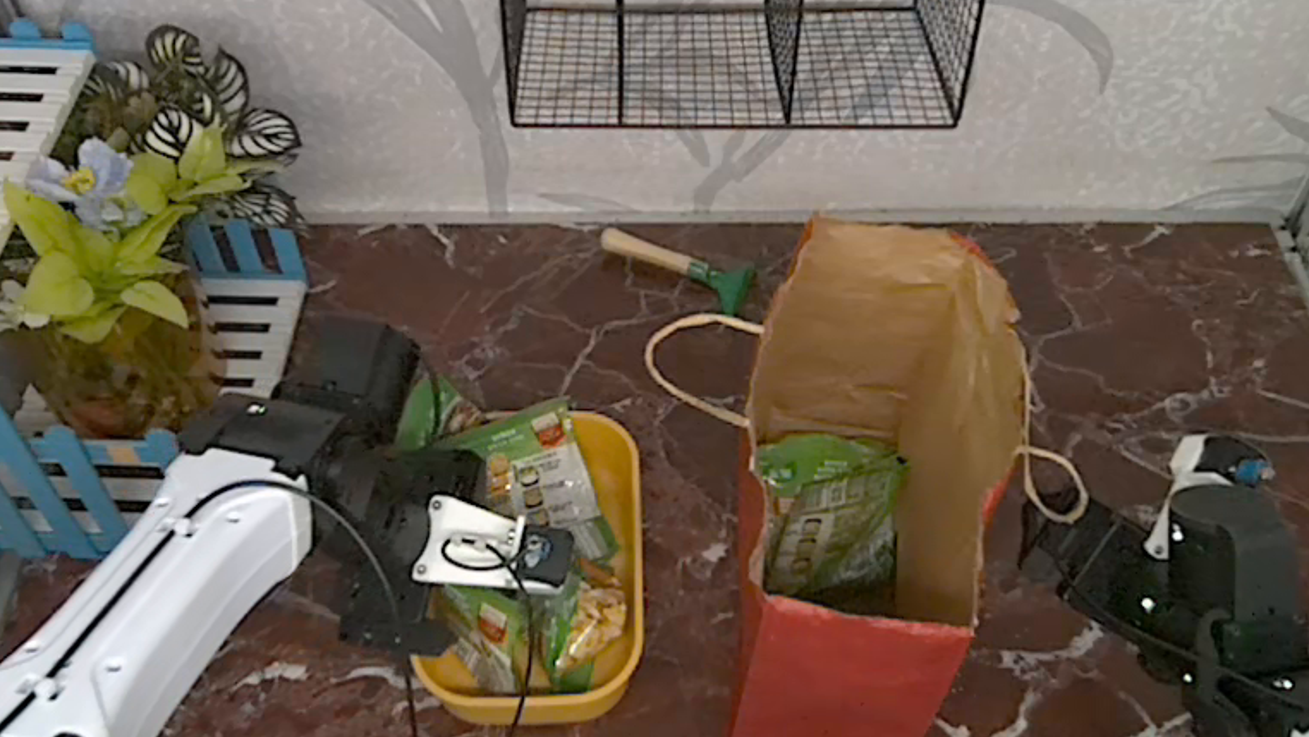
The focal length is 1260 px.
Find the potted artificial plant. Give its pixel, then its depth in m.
(112, 289), 0.851 m
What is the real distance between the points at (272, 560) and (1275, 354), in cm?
93.0
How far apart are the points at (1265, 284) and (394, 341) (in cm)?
86.4
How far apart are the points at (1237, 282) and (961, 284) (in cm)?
43.6
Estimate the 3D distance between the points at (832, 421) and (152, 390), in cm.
56.4
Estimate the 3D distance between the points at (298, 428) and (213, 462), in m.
0.046
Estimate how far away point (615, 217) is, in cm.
126.5
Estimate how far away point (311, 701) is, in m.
0.929
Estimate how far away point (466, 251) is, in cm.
121.4
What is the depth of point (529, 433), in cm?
99.2
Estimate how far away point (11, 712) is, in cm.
45.8
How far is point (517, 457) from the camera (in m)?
0.992
